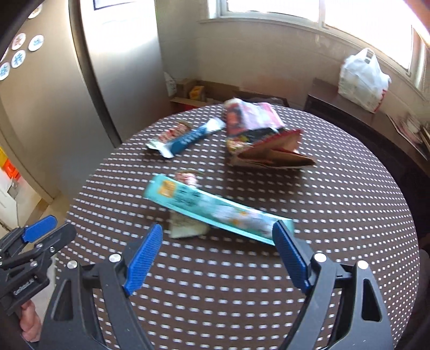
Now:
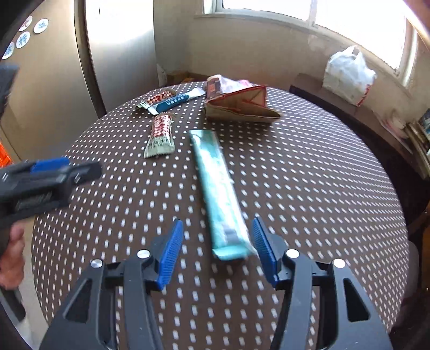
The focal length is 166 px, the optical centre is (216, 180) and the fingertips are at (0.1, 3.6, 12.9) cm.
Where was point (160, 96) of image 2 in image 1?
[174, 131]
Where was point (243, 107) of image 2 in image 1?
[274, 156]
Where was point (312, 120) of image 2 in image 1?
[341, 152]
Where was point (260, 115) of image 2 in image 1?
[293, 165]
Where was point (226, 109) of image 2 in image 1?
[257, 162]
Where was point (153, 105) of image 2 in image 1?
[167, 144]
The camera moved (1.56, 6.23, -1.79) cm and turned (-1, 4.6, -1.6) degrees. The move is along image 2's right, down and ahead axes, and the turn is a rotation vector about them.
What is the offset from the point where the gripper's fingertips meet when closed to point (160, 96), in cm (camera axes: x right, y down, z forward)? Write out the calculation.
In image 1: (174, 131)
Lens distortion: too large to triangulate
Depth: about 24.2 cm
Right of the camera: about -9.4 cm
Down from the camera: about -14.1 cm
Offset = (right, down, depth) - fingertips = (-9.4, -14.1, 24.2) - (0.1, 3.6, 12.9) = (-9.5, -17.7, 11.3) cm
Would the fingertips close on that exact spot? no
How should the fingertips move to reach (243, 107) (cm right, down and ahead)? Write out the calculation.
In image 1: (274, 156)
Lens distortion: too large to triangulate
Depth: about 18.8 cm
Right of the camera: about 3.4 cm
Down from the camera: about -9.1 cm
Offset = (right, down, depth) - fingertips = (3.4, -9.1, 18.8) - (0.1, 3.6, 12.9) = (3.3, -12.7, 5.9) cm
Would the fingertips close on that exact spot? no
